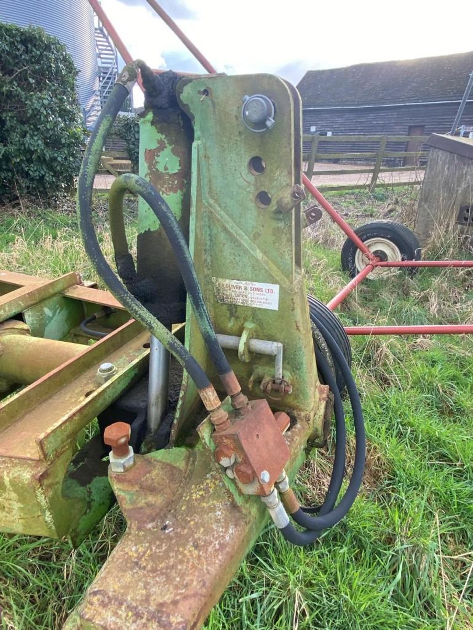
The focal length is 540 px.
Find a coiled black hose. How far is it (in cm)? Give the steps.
Pixel: (358, 465)
Edges: (313, 540), (331, 336)
Span in the image = √((331 - 313)² + (540 - 336)²) = 205 px
True span ≈ 44.3 cm
Depth = focal length × true span / span in the image = 540 × 44.3 / 205 = 116.7 cm
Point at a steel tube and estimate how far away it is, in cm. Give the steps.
Pixel: (157, 384)
Edges: (154, 431), (159, 341)
Span in the image = √((159 - 154)² + (431 - 341)²) = 90 px
True span ≈ 18.5 cm
Depth = focal length × true span / span in the image = 540 × 18.5 / 90 = 111.0 cm
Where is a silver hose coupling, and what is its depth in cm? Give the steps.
Pixel: (276, 509)
Edges: (269, 493), (283, 527)
Span in the image = √((283 - 269)² + (527 - 493)²) = 37 px
True span ≈ 6.4 cm
Depth = focal length × true span / span in the image = 540 × 6.4 / 37 = 93.4 cm
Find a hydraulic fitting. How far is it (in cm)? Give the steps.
Pixel: (287, 493)
Edges: (281, 473), (294, 513)
Span in the image = √((294 - 281)² + (513 - 473)²) = 42 px
True span ≈ 7.5 cm
Depth = focal length × true span / span in the image = 540 × 7.5 / 42 = 96.4 cm
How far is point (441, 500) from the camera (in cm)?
144.0
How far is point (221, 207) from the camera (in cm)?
105.2
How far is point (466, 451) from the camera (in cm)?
157.7
